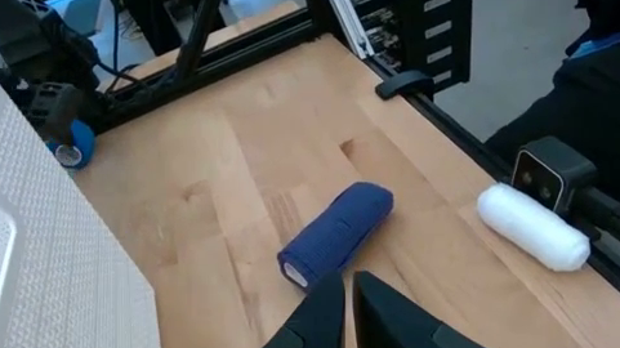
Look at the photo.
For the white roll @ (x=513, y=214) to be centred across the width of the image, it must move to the left.
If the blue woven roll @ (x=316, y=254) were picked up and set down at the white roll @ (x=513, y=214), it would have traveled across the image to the right.
